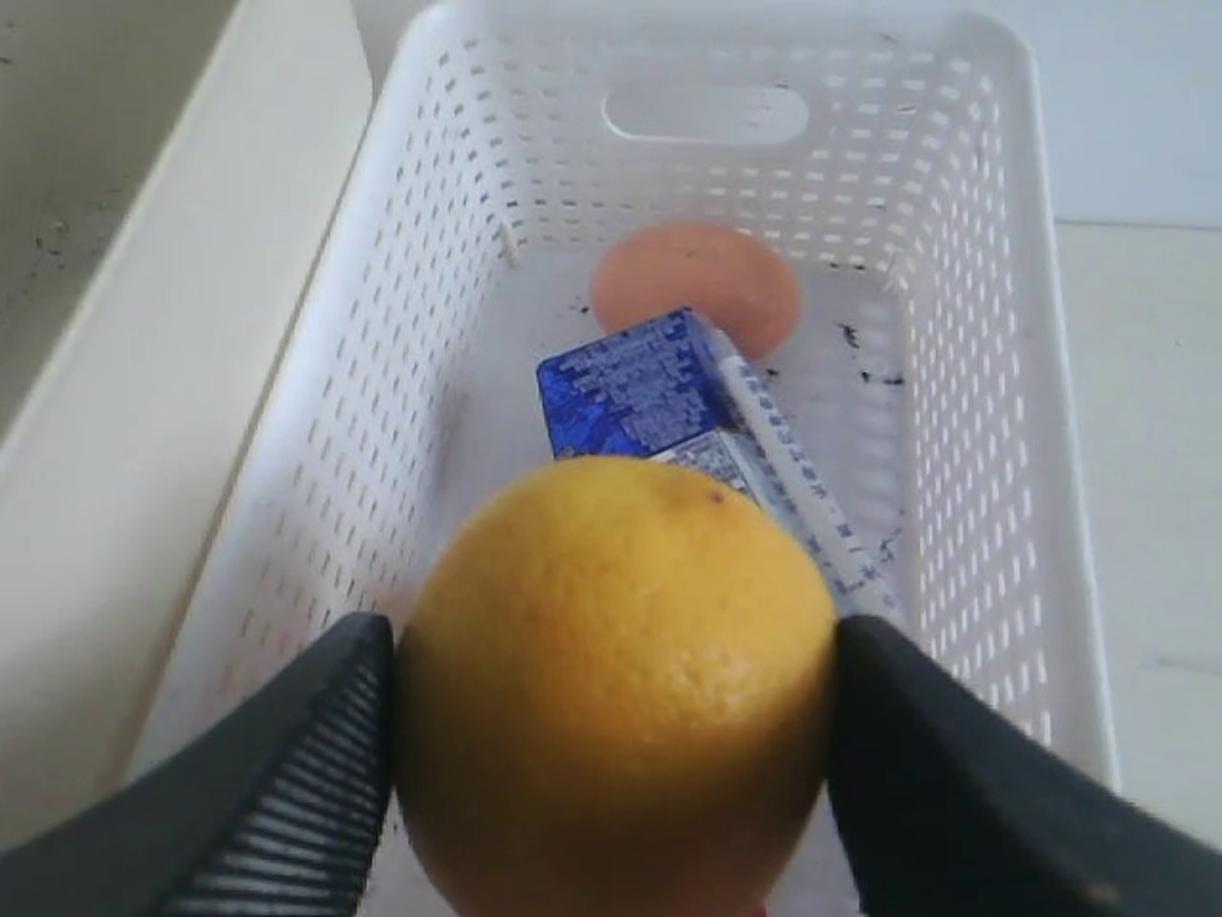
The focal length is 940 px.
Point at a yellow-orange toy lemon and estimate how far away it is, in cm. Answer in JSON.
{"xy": [611, 633], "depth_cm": 9.4}
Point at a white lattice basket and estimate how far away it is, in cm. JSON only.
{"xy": [955, 383], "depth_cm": 22.2}
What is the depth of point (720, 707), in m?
0.095
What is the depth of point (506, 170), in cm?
27.3
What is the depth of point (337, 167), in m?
0.200
